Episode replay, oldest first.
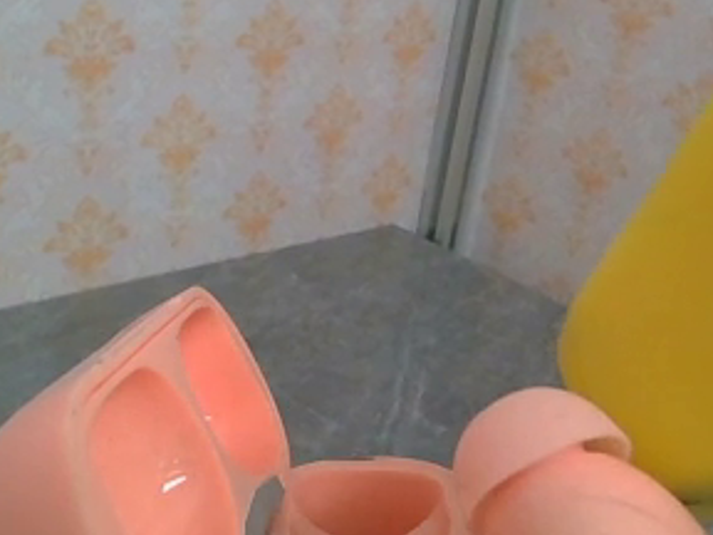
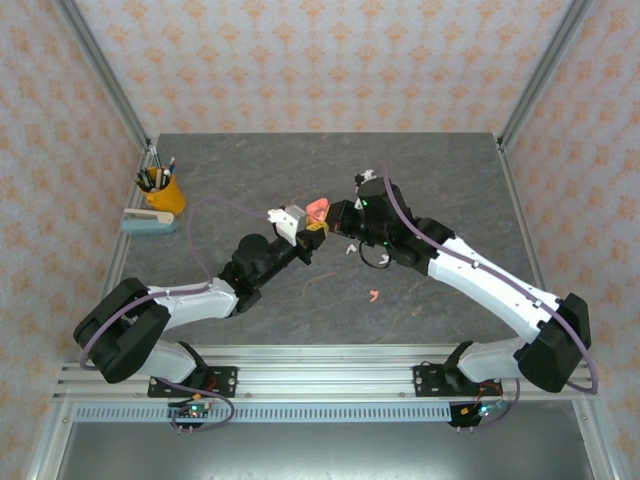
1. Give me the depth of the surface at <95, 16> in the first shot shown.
23.0 inches
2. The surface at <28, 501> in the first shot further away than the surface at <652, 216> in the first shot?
no
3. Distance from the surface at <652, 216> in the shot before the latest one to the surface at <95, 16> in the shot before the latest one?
22.1 inches
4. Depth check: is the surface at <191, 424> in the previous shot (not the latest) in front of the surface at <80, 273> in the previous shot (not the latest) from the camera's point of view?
yes
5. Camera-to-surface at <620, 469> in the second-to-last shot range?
2.6 inches
